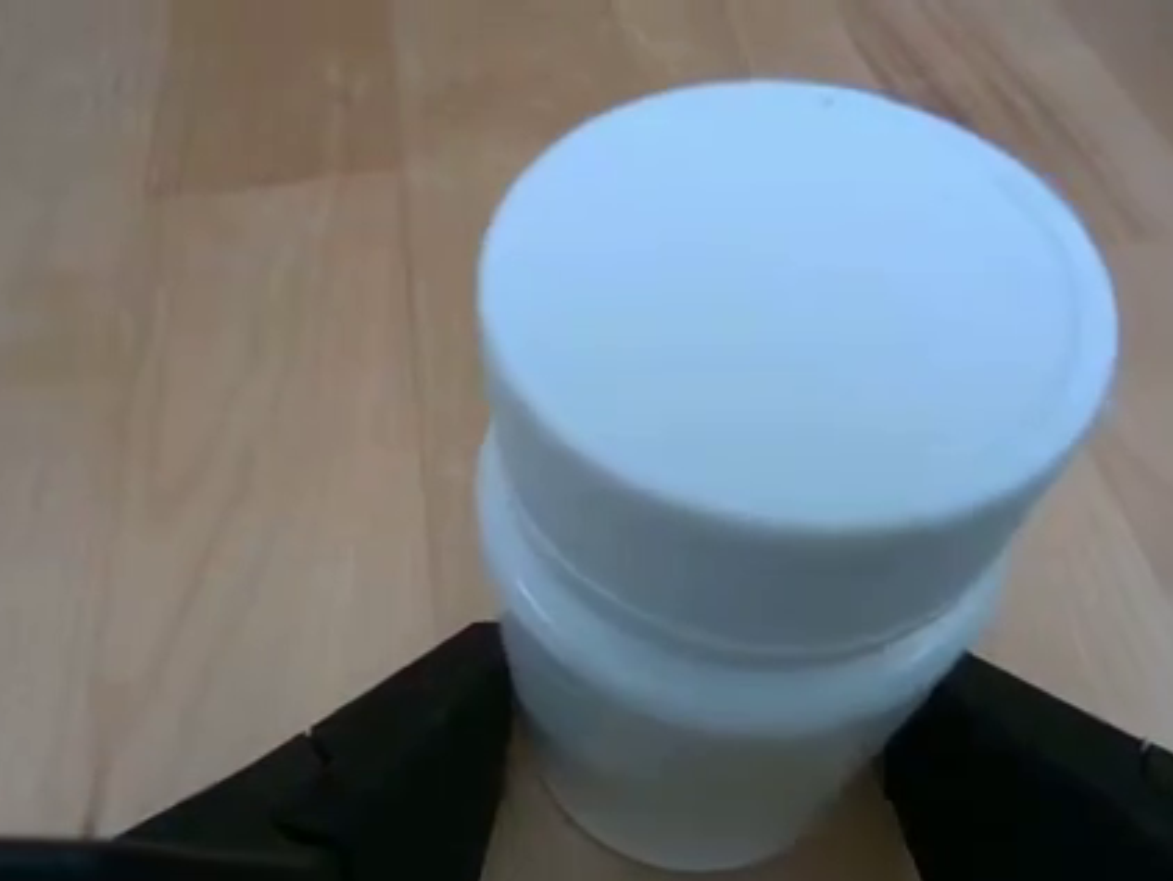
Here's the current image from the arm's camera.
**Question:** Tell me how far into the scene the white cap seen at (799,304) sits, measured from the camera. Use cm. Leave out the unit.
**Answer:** 5.7

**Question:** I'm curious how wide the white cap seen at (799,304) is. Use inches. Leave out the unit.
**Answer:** 1.5

